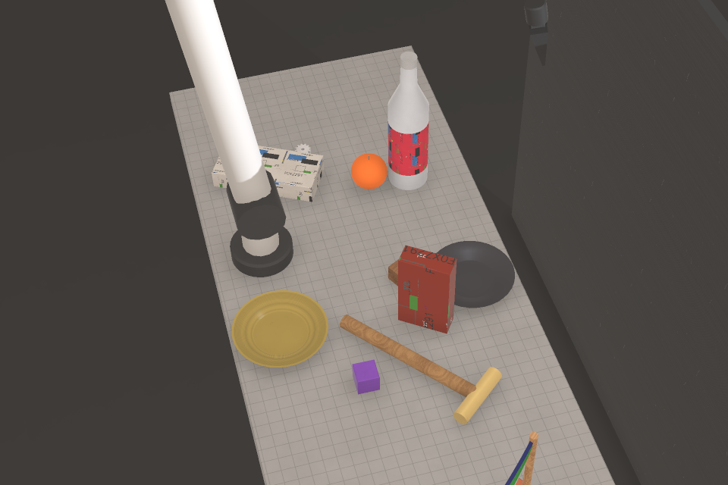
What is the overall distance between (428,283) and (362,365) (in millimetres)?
175

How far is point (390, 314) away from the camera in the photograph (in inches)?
83.58

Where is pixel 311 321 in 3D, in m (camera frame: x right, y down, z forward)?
(-0.092, 0.139, 2.106)

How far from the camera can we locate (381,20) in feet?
12.090

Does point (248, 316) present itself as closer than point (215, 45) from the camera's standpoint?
No

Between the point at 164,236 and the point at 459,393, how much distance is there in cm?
133.8

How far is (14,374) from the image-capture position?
2843mm

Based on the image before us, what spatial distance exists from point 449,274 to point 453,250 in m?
0.233

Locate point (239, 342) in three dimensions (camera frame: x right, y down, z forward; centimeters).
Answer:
(-21.5, 17.2, 207.2)

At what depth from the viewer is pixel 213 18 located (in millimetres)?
1775

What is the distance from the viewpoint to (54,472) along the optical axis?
8.747 ft

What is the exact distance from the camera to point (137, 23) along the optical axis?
3.700 metres

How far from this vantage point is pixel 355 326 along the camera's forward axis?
2078 mm

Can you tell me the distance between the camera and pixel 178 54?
360.0 cm

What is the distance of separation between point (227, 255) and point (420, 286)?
1.330ft

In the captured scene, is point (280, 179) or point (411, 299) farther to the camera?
point (280, 179)

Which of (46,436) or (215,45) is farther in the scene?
(46,436)
